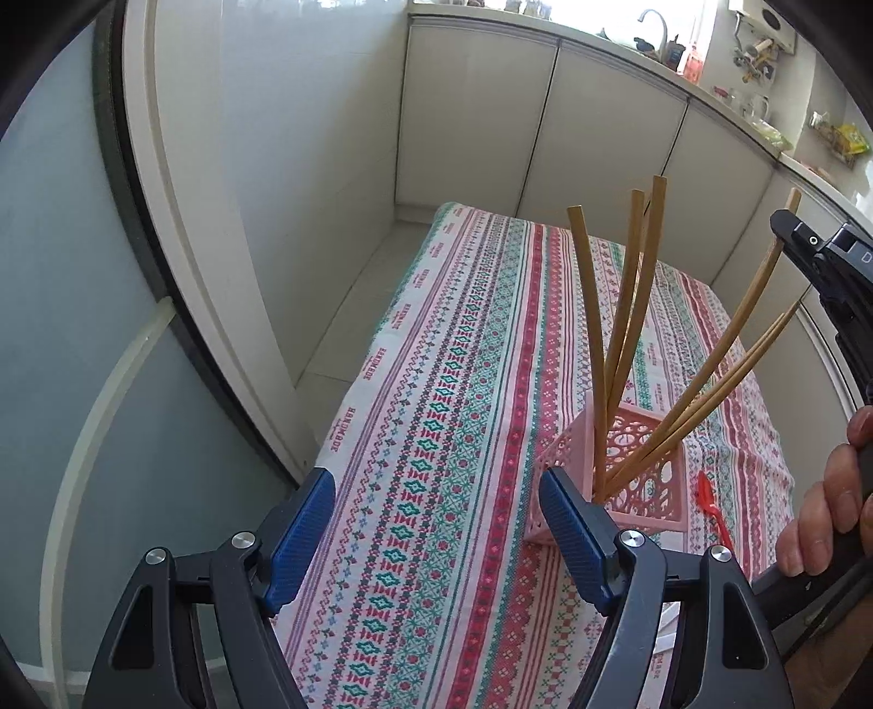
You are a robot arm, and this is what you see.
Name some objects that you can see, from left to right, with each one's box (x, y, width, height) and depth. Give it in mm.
pink plastic basket: [524, 391, 163, 153], 173 mm
wooden chopstick: [605, 190, 40, 208], 142 mm
red plastic spoon: [697, 472, 39, 86], 248 mm

